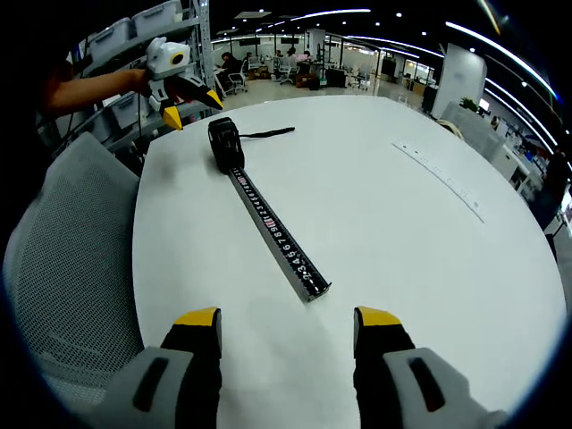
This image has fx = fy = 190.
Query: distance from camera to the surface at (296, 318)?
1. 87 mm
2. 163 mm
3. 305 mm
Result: 2. 163 mm
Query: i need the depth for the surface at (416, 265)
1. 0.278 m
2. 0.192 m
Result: 2. 0.192 m
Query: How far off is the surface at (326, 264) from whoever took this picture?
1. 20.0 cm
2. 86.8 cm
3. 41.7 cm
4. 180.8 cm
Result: 1. 20.0 cm
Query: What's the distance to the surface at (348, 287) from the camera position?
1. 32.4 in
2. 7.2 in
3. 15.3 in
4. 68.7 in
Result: 2. 7.2 in
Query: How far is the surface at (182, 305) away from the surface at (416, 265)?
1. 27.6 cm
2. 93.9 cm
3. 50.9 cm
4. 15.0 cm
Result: 1. 27.6 cm
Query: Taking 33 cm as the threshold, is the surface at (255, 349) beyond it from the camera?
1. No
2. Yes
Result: 1. No
